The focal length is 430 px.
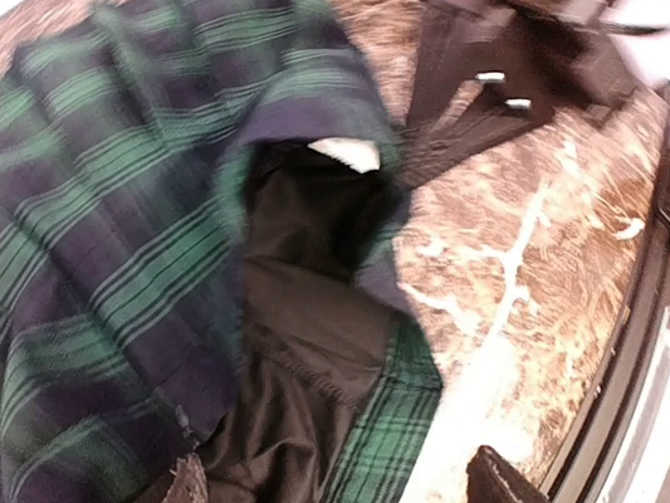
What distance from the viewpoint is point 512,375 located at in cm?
28.3

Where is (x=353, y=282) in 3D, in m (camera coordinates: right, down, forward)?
(0.012, 0.019, 0.270)

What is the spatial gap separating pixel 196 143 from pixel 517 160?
0.27m

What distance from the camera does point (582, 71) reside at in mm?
132

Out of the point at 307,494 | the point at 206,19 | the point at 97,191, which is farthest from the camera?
the point at 206,19

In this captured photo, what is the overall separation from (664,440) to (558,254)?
200mm

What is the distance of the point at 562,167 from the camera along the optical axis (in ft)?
1.21

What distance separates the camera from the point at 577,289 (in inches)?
12.56

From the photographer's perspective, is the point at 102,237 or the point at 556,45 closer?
the point at 556,45

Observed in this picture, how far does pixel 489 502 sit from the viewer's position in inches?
3.06

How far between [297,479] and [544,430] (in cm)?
18.2

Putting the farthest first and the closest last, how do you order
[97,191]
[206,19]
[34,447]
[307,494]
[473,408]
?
[206,19] > [473,408] > [97,191] > [307,494] > [34,447]

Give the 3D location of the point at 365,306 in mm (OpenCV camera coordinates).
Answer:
(19, 34, 267)

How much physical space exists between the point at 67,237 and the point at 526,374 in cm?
32.2

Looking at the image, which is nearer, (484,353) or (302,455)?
(302,455)

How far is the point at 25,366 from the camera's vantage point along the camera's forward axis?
6.35 inches

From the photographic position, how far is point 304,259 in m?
0.27

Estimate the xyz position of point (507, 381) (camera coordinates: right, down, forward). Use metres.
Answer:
(0.122, 0.092, 0.281)

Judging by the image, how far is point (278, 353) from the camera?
0.789ft

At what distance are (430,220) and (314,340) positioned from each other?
13.2 centimetres

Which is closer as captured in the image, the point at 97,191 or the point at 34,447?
the point at 34,447

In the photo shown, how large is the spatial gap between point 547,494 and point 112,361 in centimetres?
30.0

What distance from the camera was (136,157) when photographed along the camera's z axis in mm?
256
